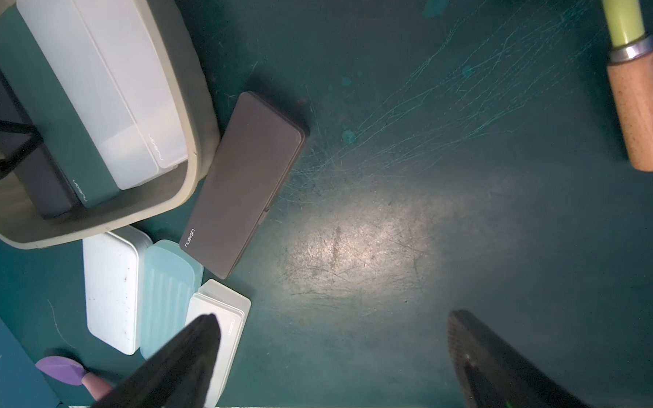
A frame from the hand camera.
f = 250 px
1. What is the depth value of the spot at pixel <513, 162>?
207 mm
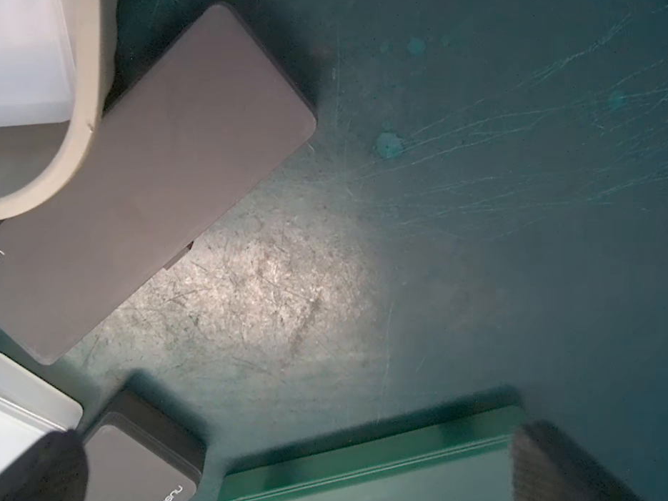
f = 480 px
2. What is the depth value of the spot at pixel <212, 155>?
212 mm
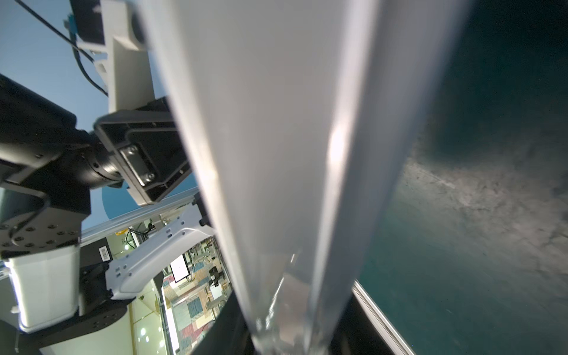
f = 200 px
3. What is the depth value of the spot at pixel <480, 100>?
122 mm
